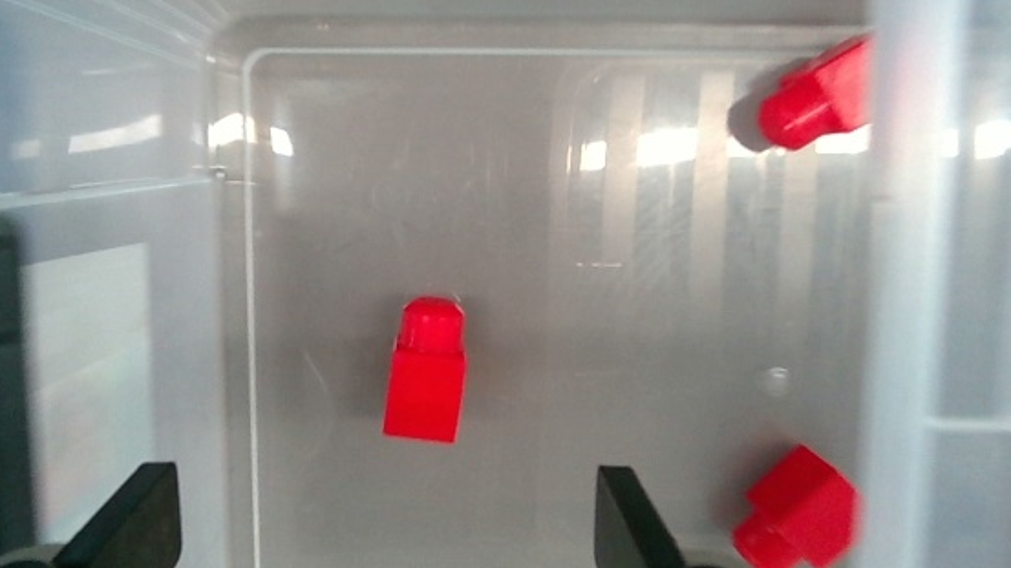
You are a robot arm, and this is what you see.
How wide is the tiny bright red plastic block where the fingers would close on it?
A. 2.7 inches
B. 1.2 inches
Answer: B
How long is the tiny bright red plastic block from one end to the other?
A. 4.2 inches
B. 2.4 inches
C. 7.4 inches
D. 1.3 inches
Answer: B
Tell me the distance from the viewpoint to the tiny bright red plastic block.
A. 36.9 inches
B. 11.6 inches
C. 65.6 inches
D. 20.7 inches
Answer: B
